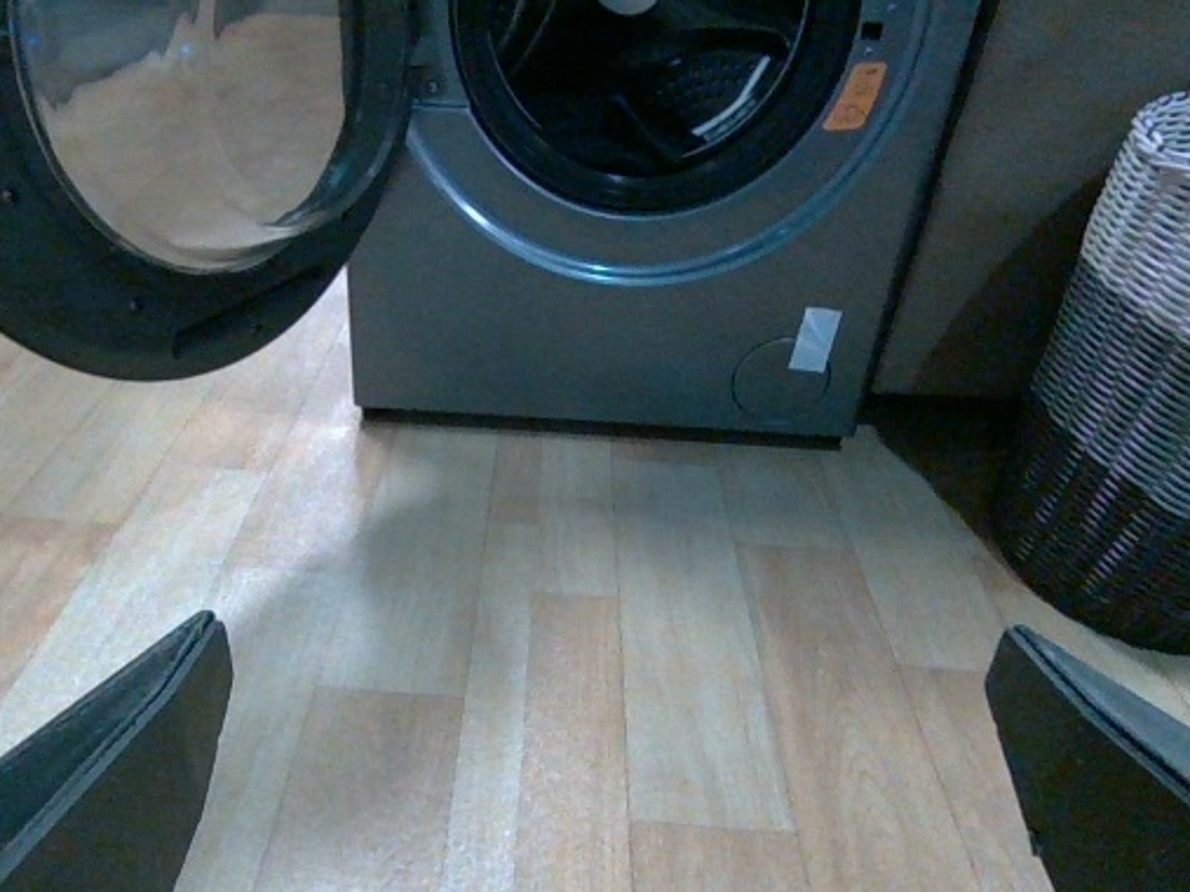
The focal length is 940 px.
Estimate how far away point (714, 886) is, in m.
0.670
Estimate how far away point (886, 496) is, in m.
1.098
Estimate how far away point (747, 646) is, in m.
0.879
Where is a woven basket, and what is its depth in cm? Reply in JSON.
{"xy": [1132, 494], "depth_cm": 85.1}
